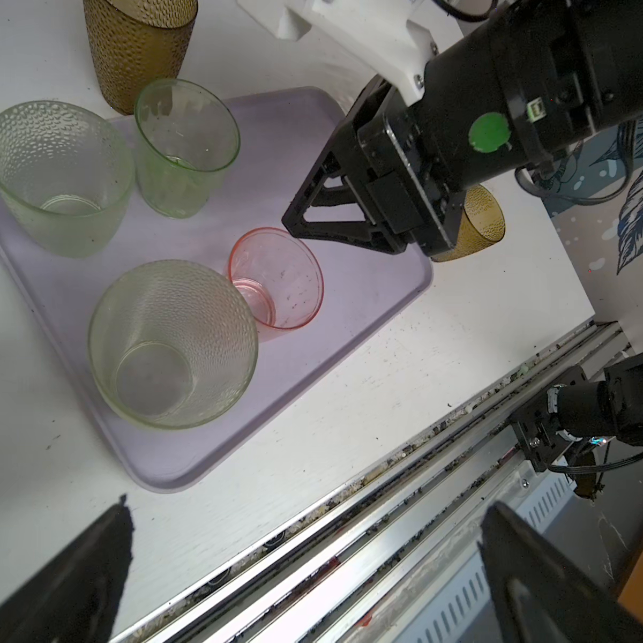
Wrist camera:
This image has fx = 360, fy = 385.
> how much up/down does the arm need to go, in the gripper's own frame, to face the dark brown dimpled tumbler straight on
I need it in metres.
0.138 up
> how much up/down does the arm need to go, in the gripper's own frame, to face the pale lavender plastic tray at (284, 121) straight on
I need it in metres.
0.085 up
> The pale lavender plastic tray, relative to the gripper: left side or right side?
left
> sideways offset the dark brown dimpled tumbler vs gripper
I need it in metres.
0.112 to the left
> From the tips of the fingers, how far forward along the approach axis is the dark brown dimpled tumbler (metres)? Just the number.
0.245
